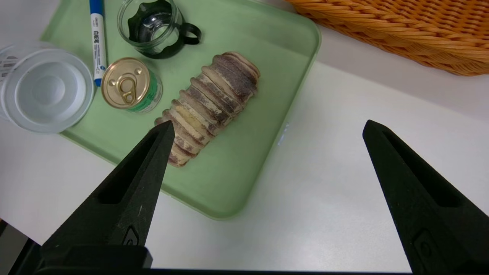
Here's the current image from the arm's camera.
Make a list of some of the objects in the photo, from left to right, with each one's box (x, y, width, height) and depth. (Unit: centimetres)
clear plastic container: [0, 41, 94, 93], 29.1 cm
green tray: [41, 0, 280, 219], 30.1 cm
blue white marker: [89, 0, 18, 87], 34.6 cm
small tin can: [101, 57, 61, 56], 30.4 cm
glass cup: [117, 0, 84, 59], 34.2 cm
brown striped bread: [155, 52, 106, 115], 27.4 cm
orange wicker basket: [286, 0, 203, 76], 20.3 cm

